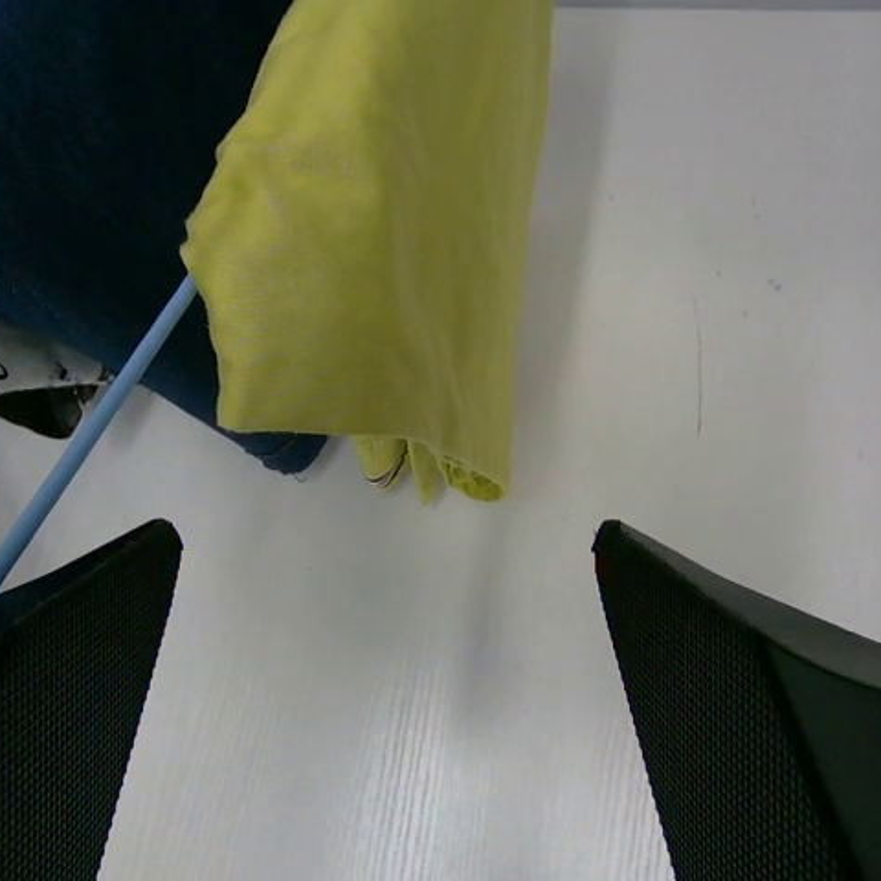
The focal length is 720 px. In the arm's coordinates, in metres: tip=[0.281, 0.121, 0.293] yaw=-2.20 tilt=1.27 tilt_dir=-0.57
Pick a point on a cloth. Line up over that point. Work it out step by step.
Cloth: pixel (355, 252)
Where the gripper would land: (484, 642)
Error right in the picture: about -0.003 m
Error up in the picture: about 0.058 m
Picture right, in the arm's axes = (cos(yaw), sin(yaw)) = (cos(-2.20), sin(-2.20)) = (-0.589, -0.808)
Picture up, in the arm's axes = (-sin(yaw), cos(yaw)) = (0.808, -0.589)
Move = error right * picture right + error up * picture up = -0.003 * (-0.589, -0.808) + 0.058 * (0.808, -0.589) = (0.049, -0.032) m
Goal = tip + move = (0.281, 0.121) + (0.049, -0.032) = (0.330, 0.089) m
Length of the move = sqrt(0.049^2 + (-0.032)^2) = 0.059 m
Already lined up (within 0.02 m)? 0.059 >= 0.02, so no
